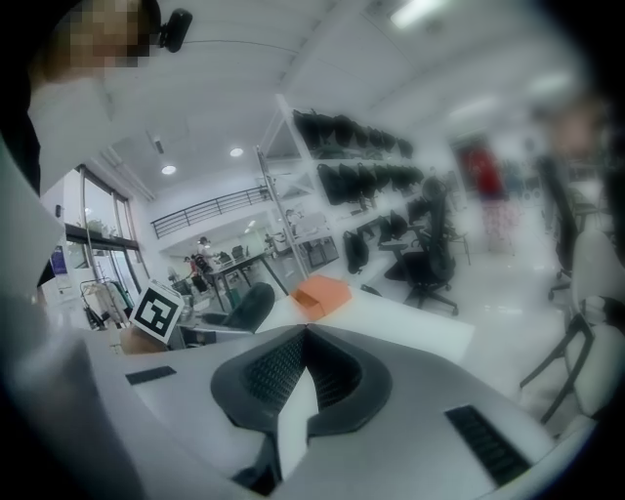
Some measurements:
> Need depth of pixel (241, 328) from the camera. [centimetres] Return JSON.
{"value_cm": 22.1}
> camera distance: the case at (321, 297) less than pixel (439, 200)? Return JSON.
{"value": true}
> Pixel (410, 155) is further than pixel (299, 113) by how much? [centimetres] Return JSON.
{"value_cm": 89.5}
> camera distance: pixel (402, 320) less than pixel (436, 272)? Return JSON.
{"value": true}
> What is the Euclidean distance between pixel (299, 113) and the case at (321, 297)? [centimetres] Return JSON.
{"value_cm": 104.5}
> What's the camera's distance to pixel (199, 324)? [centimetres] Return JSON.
{"value_cm": 18.1}
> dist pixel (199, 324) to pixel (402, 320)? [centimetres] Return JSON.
{"value_cm": 48.8}
